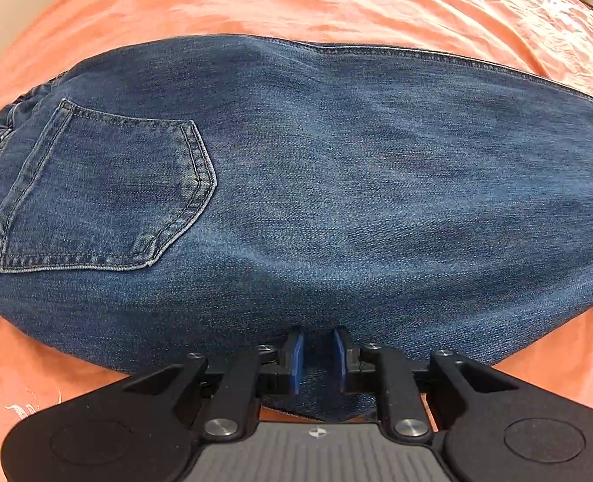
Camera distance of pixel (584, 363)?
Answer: 129 millimetres.
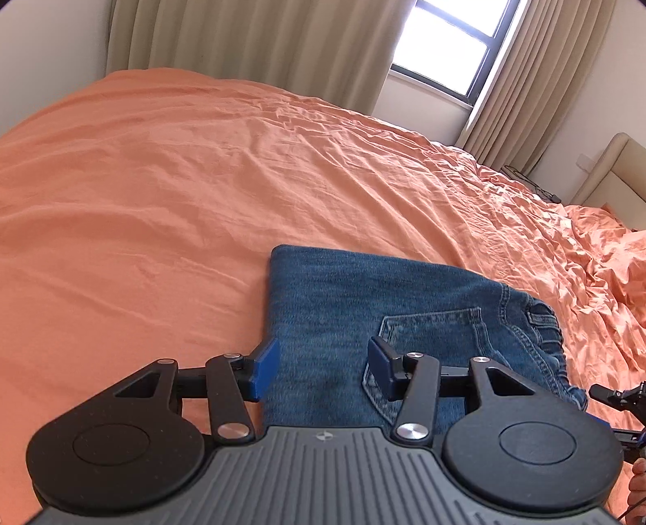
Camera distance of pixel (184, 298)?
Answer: 227 millimetres.
